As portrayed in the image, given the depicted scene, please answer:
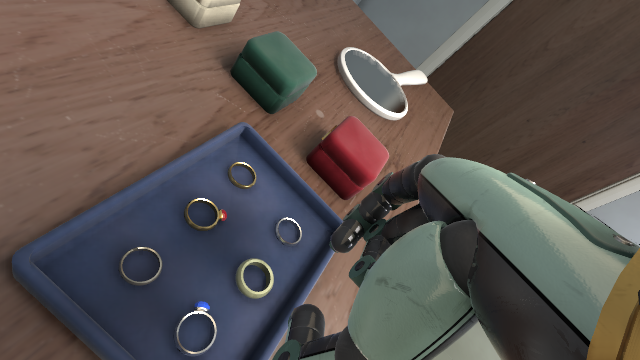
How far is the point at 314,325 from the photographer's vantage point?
0.12m

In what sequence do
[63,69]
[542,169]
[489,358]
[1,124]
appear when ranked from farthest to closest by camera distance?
[489,358]
[542,169]
[63,69]
[1,124]

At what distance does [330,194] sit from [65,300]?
0.19 m

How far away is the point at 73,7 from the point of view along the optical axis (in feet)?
0.73

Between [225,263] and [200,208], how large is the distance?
0.04m

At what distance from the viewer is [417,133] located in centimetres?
44.3

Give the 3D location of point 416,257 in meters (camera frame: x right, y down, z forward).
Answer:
(0.022, 0.018, 0.075)

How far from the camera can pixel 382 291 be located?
0.08m

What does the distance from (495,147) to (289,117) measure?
1.34 m

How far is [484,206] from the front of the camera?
75 millimetres

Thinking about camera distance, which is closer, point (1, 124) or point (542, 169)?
point (1, 124)

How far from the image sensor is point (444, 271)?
71 mm

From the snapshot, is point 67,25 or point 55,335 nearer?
point 55,335

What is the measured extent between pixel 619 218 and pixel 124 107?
1720 millimetres

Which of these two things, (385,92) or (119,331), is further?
(385,92)

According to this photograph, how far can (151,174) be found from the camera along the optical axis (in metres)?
0.17

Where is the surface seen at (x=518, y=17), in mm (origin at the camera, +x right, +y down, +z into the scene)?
(690, -565, 1155)

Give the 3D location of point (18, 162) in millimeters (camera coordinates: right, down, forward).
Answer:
(-143, -8, 158)

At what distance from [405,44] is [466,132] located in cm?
45.2

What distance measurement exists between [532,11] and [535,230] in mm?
1396

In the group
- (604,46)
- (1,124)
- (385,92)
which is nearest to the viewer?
(1,124)

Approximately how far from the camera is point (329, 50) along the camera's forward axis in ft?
1.36

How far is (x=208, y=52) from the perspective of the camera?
279 mm
